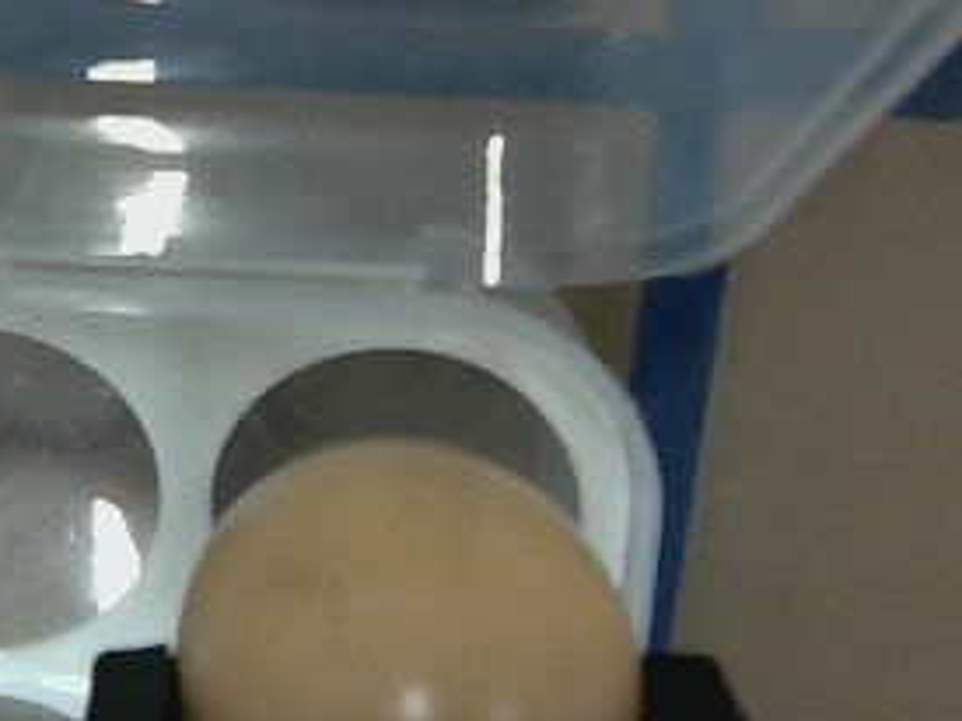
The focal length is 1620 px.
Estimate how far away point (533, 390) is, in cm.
17.0
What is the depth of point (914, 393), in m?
0.211
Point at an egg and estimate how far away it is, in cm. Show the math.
Location: (404, 645)
Opposite edges: (183, 694), (638, 694)
Apparent size = 638 − 183 = 455 px
True size ≈ 3.8 cm
Depth = focal length × true size / apparent size = 1620 × 3.8 / 455 = 13.5 cm
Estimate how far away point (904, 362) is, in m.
0.210
